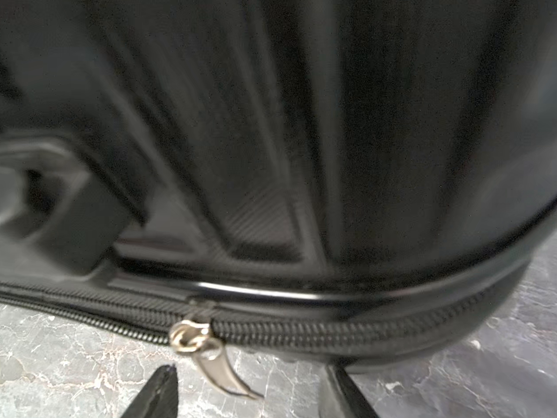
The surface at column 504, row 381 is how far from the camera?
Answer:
6.0 in
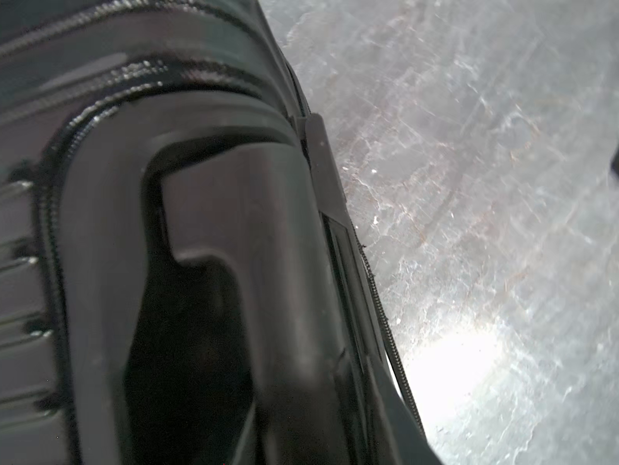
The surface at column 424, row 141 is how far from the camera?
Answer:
9.9 in
